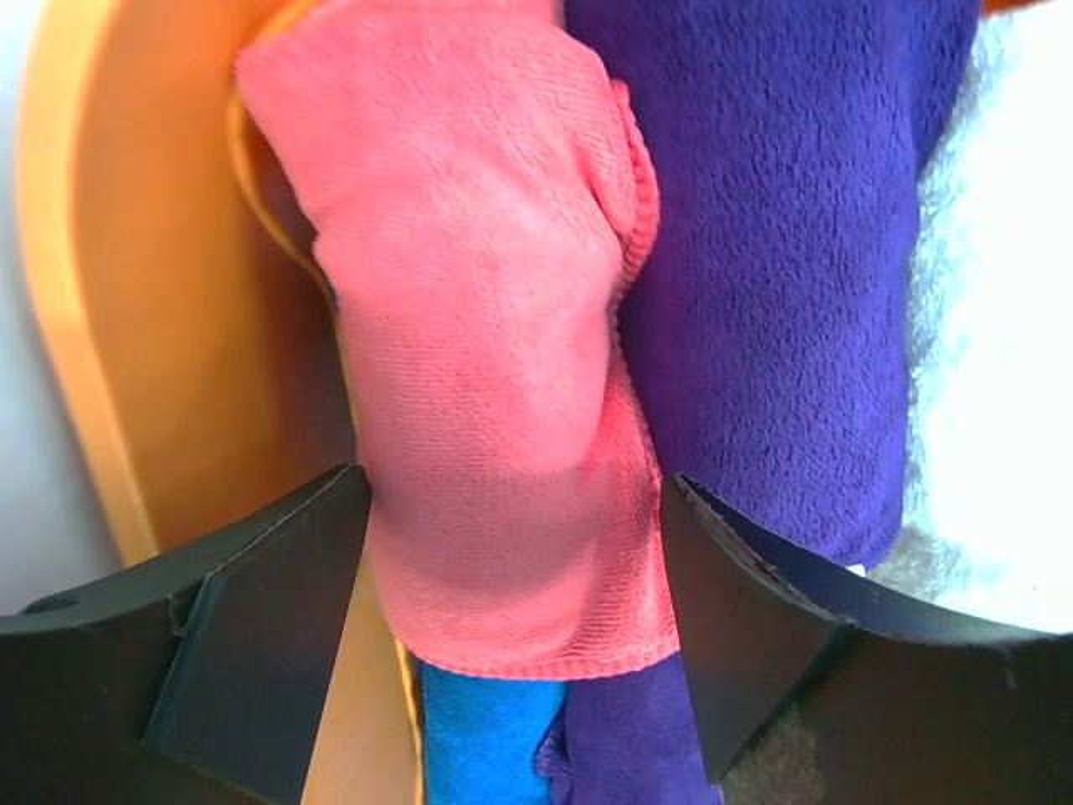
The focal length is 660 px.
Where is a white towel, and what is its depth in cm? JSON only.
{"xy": [1006, 421], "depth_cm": 14.2}
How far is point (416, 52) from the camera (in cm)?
11.0
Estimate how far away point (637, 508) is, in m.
0.148
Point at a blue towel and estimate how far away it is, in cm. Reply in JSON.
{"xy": [478, 738], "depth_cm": 26.5}
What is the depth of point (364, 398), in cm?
13.2
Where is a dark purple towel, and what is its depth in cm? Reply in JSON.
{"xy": [772, 285], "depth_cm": 13.4}
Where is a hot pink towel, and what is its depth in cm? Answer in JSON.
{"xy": [488, 386], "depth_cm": 12.3}
